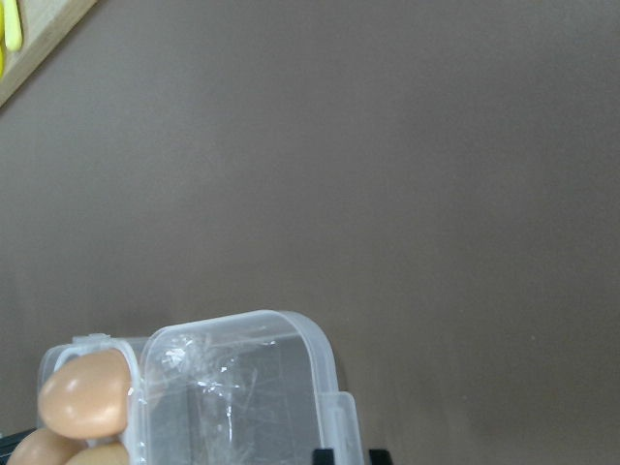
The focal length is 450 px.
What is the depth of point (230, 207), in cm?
24.3
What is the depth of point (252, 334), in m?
0.220
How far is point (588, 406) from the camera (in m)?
0.138
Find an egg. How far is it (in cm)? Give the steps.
Position in the image: (82, 397)
Opposite edges: (84, 356), (84, 438)
Apparent size = 438 − 356 = 82 px
Physical size ≈ 3.9 cm
Distance from the camera = focal length × physical size ÷ apparent size = 450 × 3.9 ÷ 82 = 21.4 cm
